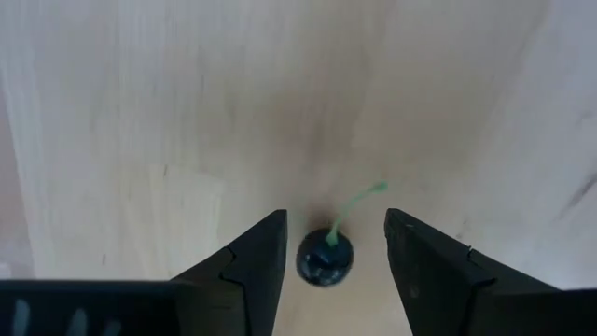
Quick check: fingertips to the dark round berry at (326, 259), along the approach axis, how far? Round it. about 1 cm
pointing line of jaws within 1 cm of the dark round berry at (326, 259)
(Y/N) N
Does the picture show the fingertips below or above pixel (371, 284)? above
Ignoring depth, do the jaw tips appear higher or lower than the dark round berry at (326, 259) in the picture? higher
